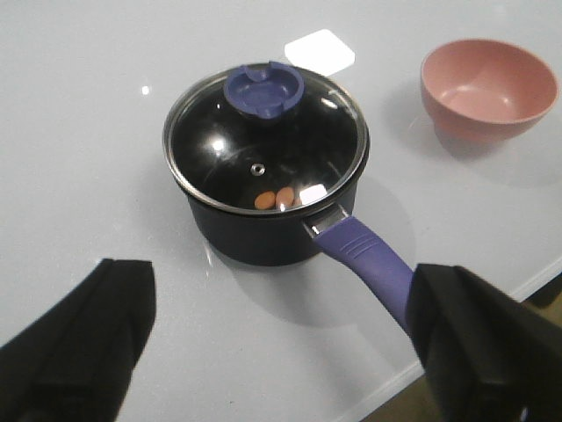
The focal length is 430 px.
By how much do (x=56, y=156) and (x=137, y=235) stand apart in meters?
0.157

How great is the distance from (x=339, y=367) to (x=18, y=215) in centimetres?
34.4

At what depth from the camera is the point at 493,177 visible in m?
0.446

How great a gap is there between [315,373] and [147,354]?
135mm

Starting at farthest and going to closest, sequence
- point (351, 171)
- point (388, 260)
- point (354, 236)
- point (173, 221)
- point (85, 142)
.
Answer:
point (85, 142)
point (173, 221)
point (351, 171)
point (354, 236)
point (388, 260)

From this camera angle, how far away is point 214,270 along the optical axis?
39.2 cm

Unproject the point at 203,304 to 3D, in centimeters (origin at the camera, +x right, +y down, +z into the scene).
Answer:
(-6.8, 9.7, 37.3)

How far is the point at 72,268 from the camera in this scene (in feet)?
1.305

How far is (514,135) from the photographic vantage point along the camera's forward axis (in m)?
0.439

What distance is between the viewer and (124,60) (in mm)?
596

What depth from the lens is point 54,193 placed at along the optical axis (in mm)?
453

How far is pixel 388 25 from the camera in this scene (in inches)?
24.50

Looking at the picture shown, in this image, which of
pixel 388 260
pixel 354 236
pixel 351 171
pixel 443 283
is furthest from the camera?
pixel 351 171

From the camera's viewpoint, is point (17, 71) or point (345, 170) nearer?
point (345, 170)

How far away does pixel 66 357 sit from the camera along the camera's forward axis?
0.073 m

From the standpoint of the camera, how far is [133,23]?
65.2cm

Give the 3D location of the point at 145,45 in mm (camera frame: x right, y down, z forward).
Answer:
(-194, -208, 616)

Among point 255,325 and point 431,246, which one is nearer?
point 255,325

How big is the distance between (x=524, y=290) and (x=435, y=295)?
1.082 ft

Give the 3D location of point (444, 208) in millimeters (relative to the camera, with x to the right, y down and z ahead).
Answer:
(160, 17, 423)

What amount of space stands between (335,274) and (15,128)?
1.370ft

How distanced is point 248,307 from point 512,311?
0.307 metres

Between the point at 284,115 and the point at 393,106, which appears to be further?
the point at 393,106
